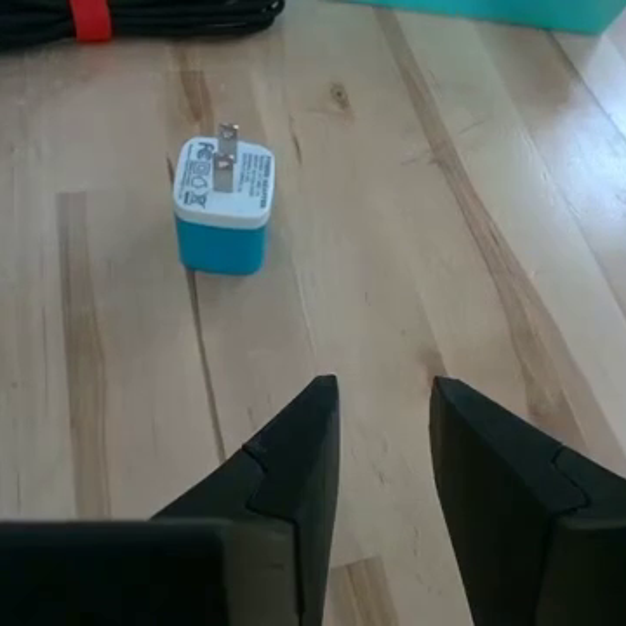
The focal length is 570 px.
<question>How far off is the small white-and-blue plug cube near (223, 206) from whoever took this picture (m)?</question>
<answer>0.185 m</answer>
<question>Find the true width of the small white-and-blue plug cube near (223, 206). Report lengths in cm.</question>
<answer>3.1 cm</answer>
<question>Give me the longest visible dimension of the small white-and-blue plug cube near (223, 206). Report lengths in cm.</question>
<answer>5.3 cm</answer>
